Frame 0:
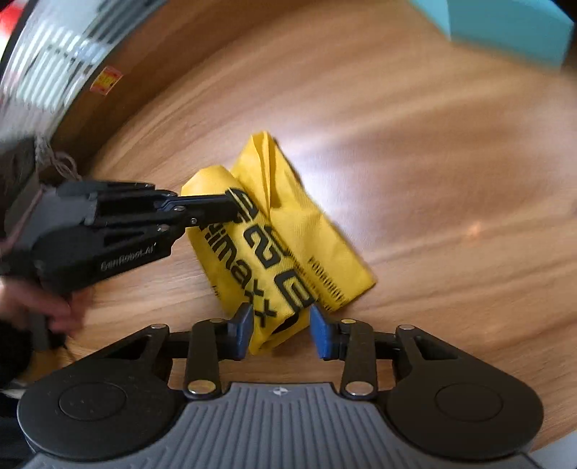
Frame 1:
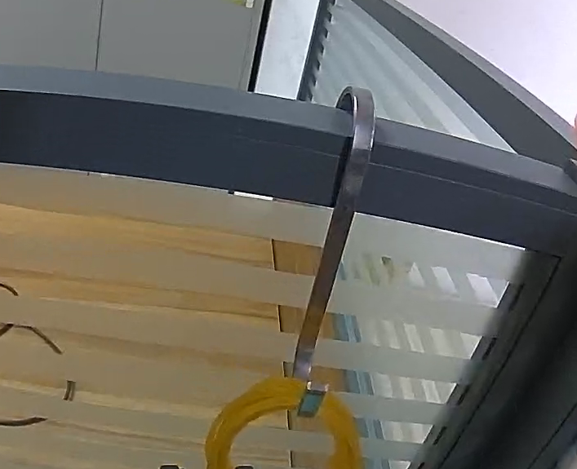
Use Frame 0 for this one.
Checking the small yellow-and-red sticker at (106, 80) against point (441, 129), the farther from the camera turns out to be the small yellow-and-red sticker at (106, 80).
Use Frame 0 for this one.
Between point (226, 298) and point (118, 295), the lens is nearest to point (226, 298).
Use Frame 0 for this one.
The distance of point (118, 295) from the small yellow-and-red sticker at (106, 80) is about 407 mm.
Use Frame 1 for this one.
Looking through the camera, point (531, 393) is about 184 mm away.
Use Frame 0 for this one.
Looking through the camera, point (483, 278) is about 164 mm away.
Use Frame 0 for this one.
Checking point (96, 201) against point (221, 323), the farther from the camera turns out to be point (96, 201).
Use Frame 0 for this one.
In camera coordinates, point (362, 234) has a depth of 217 mm.
